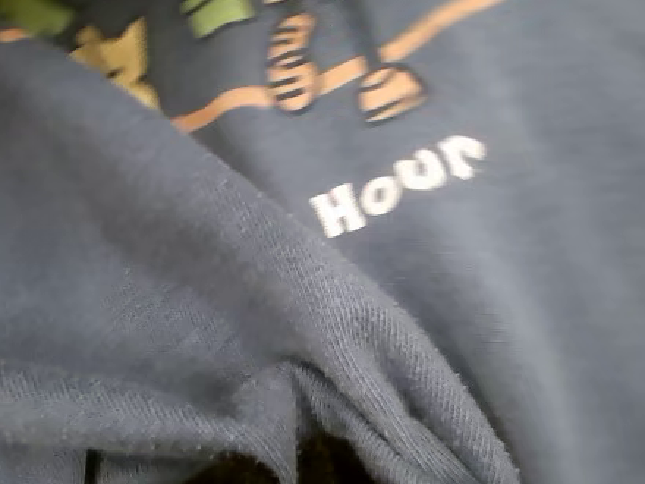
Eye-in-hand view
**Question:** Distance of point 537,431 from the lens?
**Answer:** Point 537,431 appears at a camera distance of 0.105 meters.

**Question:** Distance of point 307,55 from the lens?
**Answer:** Point 307,55 appears at a camera distance of 0.128 meters.

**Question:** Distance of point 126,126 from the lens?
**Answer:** Point 126,126 appears at a camera distance of 0.104 meters.

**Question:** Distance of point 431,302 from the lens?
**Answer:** Point 431,302 appears at a camera distance of 0.110 meters.

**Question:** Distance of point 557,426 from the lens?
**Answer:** Point 557,426 appears at a camera distance of 0.106 meters.

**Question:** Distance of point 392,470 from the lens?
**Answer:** Point 392,470 appears at a camera distance of 0.095 meters.

